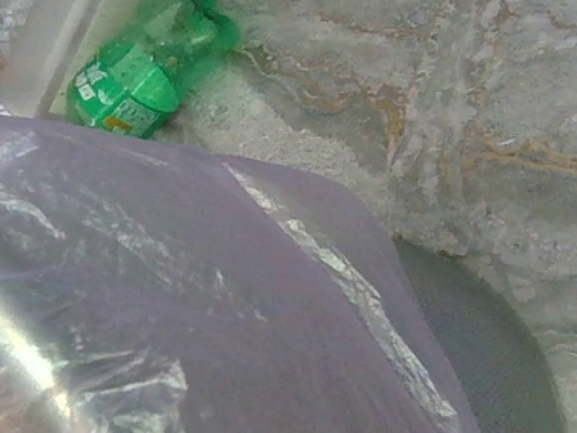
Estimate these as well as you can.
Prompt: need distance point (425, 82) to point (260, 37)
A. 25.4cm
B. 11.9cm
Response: B

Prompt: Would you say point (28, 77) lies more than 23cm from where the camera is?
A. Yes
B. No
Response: A

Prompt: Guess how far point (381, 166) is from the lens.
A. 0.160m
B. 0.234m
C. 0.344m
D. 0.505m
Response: C

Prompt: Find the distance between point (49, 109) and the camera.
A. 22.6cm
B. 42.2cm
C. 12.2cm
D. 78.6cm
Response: B

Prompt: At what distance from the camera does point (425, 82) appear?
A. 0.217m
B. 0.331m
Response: B

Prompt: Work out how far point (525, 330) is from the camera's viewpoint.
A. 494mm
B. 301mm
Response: B

